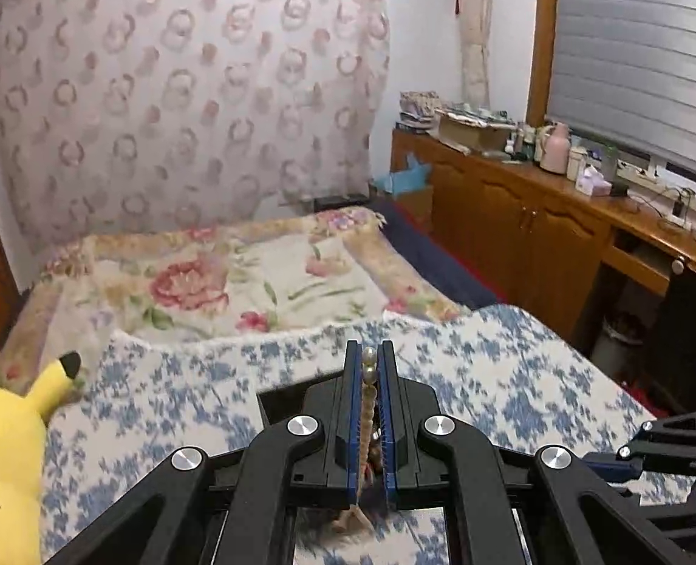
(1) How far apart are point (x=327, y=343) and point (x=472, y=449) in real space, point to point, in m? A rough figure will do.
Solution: about 0.80m
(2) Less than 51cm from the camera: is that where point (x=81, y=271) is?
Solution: no
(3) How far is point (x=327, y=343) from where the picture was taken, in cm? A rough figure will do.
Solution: about 86cm
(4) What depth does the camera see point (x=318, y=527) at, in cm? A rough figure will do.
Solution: about 27cm
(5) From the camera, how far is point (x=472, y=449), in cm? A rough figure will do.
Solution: about 7cm
